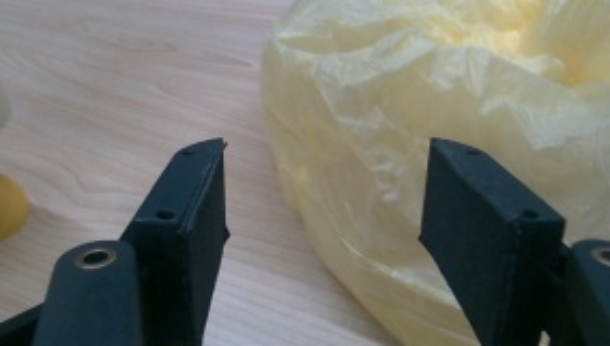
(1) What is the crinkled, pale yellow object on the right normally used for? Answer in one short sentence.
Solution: It is normally used for holding or carrying things.
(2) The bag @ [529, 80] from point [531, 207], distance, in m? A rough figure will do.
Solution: 0.12
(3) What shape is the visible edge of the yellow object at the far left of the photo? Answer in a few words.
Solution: Rounded, like a curve
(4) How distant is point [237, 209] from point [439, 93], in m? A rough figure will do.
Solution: 0.14
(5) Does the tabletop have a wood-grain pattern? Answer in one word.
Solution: Yes
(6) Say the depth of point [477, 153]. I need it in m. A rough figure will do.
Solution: 0.10
